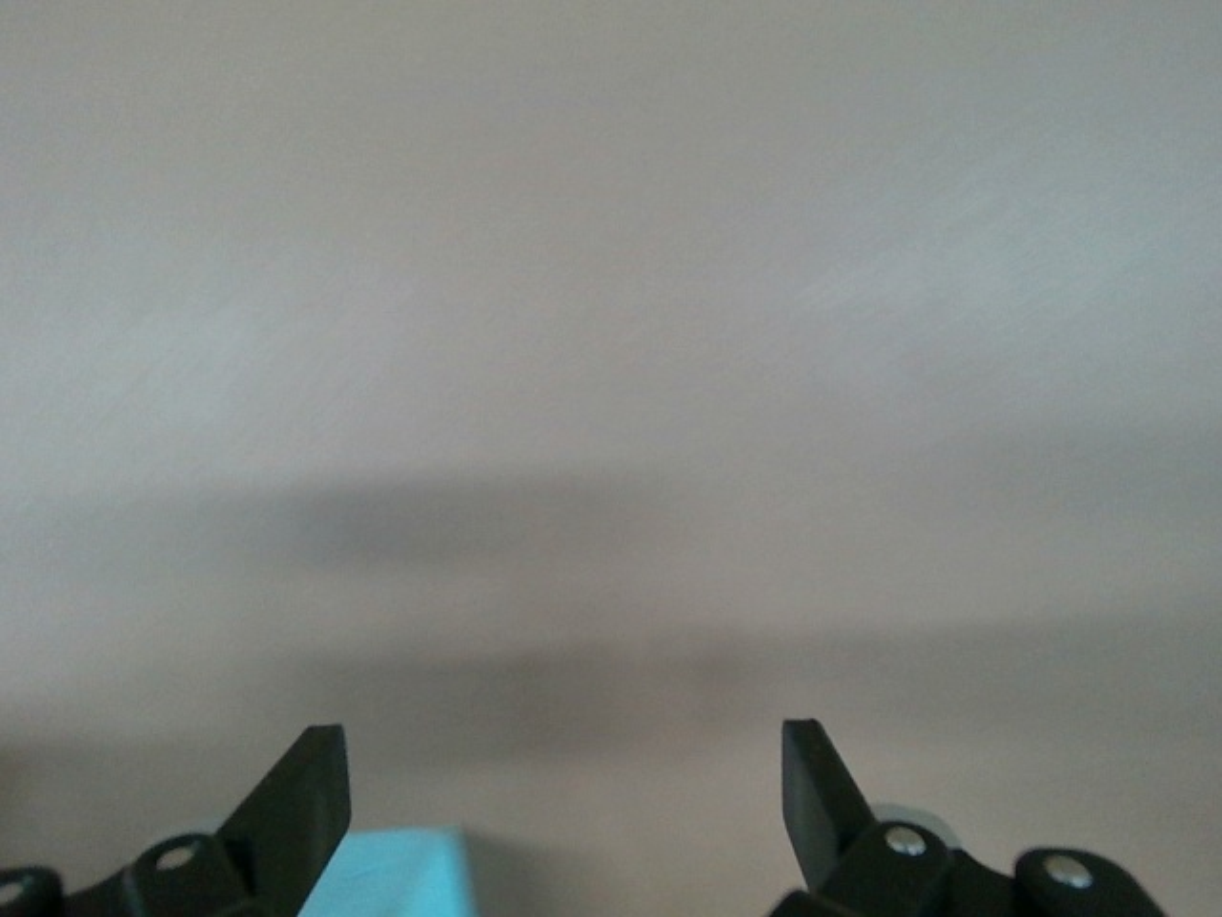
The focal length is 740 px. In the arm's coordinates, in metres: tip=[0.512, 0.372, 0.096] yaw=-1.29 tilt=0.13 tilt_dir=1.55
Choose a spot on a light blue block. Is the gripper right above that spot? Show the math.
Light blue block: pixel (384, 874)
Where the gripper would land: (617, 611)
Error right in the image ≈ -0.080 m
Error up in the image ≈ -0.090 m
Image right, in the arm's axes = (cos(yaw), sin(yaw)) = (cos(-1.29), sin(-1.29)) = (0.277, -0.961)
Image up, in the arm's axes = (-sin(yaw), cos(yaw)) = (0.961, 0.277)
Move = error right × image right + error up × image up = -0.080 × (0.277, -0.961) + (-0.090) × (0.961, 0.277) = (-0.109, 0.052) m
Target = tip + move = (0.512, 0.372) + (-0.109, 0.052) = (0.403, 0.424) m
Distance to move = √((-0.109)² + 0.052²) = 0.121 m
Lined up (within 0.02 m)? 0.121 ≥ 0.02, so no
